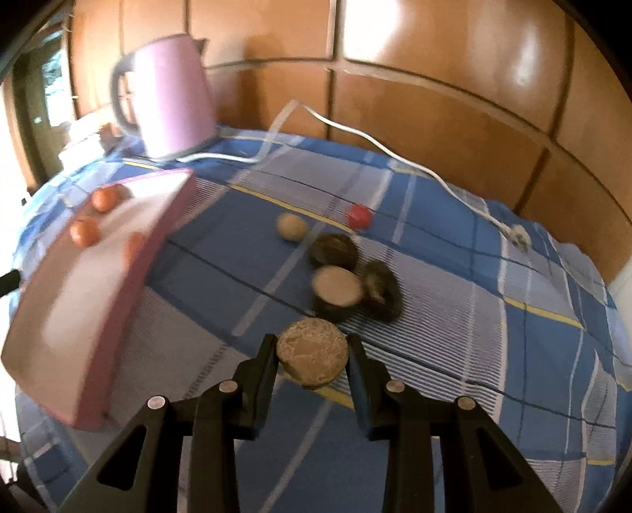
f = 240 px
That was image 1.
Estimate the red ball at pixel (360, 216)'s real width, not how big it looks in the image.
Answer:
3 centimetres.
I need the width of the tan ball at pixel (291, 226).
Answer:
3 centimetres.
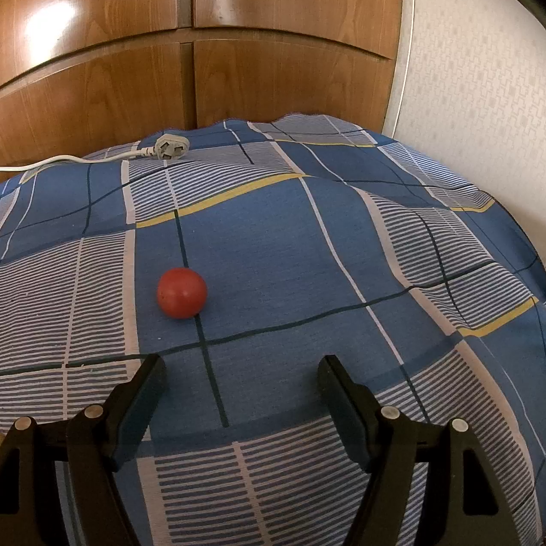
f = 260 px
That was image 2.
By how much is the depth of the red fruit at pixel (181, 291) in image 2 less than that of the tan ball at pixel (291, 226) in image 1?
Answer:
9 centimetres.
